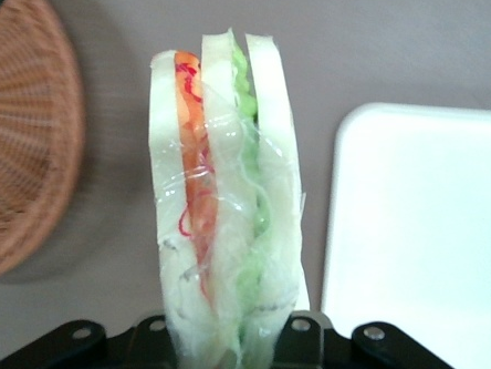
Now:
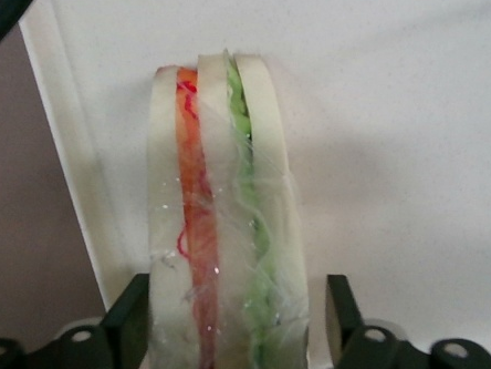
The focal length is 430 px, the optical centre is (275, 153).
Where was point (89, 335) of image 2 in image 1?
on the gripper
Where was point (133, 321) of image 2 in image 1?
on the gripper
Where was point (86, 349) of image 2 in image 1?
on the gripper
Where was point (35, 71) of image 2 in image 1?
[336, 191]
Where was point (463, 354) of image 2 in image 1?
on the gripper
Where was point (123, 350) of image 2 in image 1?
on the gripper
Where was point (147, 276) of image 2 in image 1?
on the gripper
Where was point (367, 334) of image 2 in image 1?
on the gripper
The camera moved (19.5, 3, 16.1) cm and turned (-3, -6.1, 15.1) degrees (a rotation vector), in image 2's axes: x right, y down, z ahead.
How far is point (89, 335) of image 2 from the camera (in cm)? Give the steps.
Match in image 1: it moves with the camera, so can't triangulate
Depth by eye ≈ 11.4 cm
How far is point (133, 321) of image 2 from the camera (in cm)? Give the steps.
Match in image 1: it moves with the camera, so can't triangulate
Depth by eye ≈ 13.4 cm
